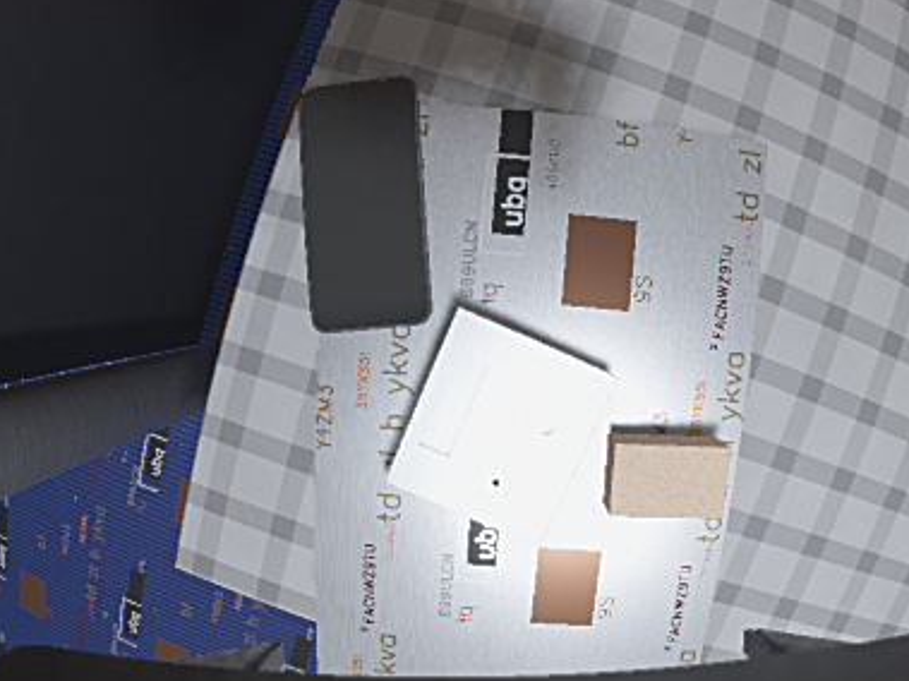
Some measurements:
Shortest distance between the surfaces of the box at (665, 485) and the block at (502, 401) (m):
0.011
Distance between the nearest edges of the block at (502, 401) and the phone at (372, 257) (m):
0.013
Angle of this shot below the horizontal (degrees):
84
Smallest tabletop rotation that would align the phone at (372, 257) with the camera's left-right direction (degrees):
85
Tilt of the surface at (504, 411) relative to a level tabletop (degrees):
0
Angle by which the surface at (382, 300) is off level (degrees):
0
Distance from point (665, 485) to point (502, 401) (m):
0.100
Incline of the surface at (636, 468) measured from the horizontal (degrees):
0
